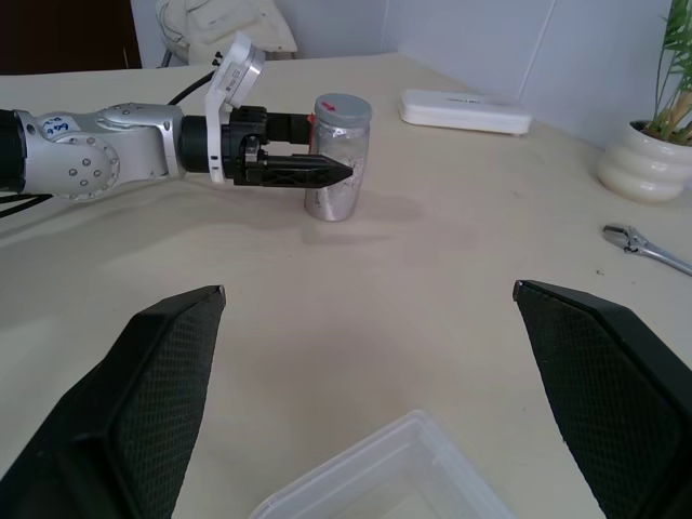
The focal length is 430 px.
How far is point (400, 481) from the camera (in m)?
0.237
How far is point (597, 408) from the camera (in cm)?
7.2
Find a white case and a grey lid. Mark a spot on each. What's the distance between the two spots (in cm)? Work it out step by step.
White case: at (422, 110), depth ~ 67.0 cm
Grey lid: at (342, 110), depth ~ 36.9 cm
Difference in the image plane ~ 15.8 cm
Depth difference = 67.0 - 36.9 = 30.1 cm
Total distance = sqrt(difference in the image plane**2 + depth difference**2) = sqrt(15.8**2 + 30.1**2) = 34.0 cm
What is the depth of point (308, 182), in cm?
35.7
